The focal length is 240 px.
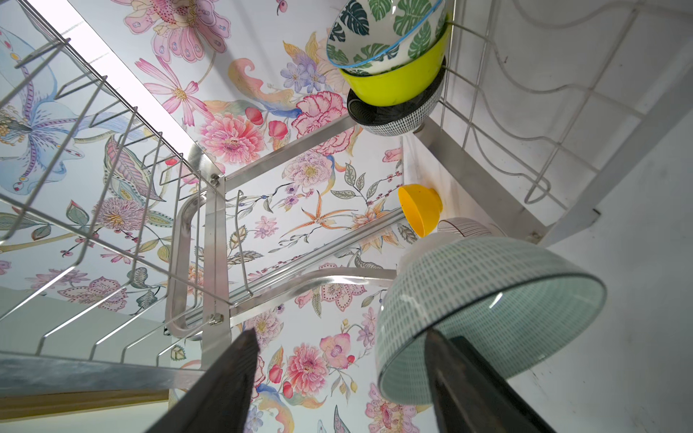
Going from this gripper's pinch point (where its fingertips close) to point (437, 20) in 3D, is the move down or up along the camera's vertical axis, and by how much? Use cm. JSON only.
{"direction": "up", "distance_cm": 18.7}

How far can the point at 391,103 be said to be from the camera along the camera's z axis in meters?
0.24

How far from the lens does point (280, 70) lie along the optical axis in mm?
418

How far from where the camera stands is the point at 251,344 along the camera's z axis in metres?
0.09

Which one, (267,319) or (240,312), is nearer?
(240,312)

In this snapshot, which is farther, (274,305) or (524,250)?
(274,305)

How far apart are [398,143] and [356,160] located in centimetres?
11.8

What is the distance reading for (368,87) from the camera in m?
0.23

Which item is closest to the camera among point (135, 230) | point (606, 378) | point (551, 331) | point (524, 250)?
point (524, 250)

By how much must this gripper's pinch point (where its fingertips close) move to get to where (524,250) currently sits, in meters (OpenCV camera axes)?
(0.079, -0.033, 0.006)

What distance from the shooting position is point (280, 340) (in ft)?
2.58

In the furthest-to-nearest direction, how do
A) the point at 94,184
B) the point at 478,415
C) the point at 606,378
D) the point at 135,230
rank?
the point at 135,230, the point at 94,184, the point at 606,378, the point at 478,415

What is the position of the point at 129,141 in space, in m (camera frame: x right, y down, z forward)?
(-0.355, -0.102, 0.412)

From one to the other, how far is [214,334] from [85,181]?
0.42 m

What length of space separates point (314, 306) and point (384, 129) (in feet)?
2.27

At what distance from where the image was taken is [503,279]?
8.8cm

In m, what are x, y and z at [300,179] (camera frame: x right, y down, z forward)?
(-0.095, -0.061, 0.615)

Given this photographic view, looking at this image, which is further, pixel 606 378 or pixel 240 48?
pixel 240 48

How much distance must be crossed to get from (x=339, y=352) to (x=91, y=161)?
720mm

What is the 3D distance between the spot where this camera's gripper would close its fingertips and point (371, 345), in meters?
0.72

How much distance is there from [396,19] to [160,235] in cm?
64.5

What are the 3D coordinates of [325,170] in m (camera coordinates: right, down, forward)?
(-0.030, -0.085, 0.620)

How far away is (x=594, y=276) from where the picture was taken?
0.315 feet

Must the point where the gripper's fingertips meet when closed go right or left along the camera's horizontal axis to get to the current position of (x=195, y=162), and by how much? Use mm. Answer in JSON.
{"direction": "left", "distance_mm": 193}

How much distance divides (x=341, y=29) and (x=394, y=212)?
0.68 meters

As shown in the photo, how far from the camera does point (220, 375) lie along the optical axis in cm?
6.9

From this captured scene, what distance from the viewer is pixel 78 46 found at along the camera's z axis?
21.6 centimetres
